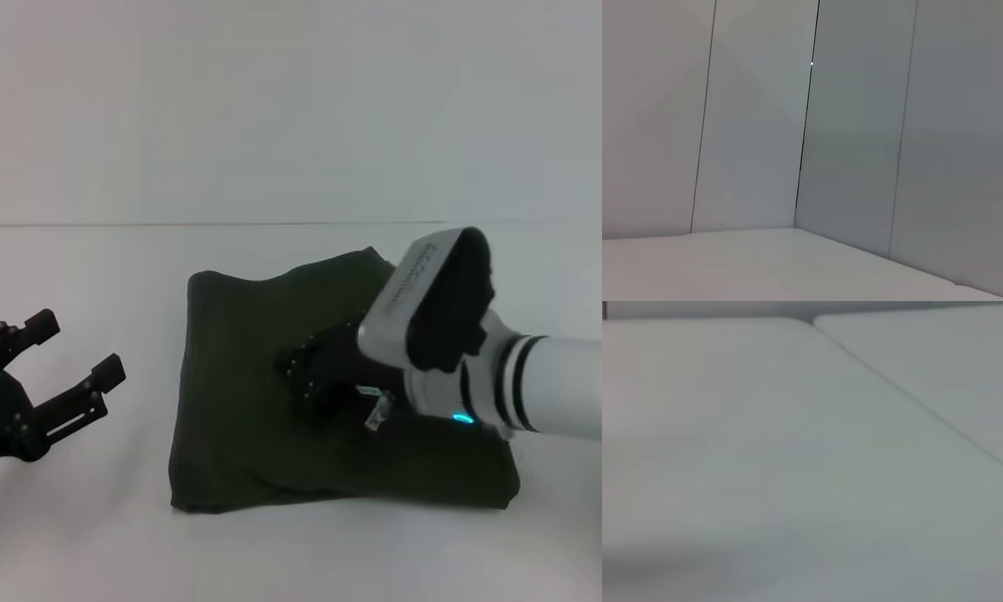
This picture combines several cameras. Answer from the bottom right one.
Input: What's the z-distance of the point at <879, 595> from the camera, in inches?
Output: Its depth is about 12.6 inches.
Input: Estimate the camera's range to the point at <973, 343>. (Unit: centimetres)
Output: Approximately 70.7 centimetres.
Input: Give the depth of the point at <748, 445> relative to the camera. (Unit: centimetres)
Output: 45.7 centimetres or so.
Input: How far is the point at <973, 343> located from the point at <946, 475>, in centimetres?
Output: 31.6 centimetres
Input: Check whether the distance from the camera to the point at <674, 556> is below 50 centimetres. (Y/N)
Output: Y
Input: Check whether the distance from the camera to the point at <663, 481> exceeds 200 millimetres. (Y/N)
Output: Y
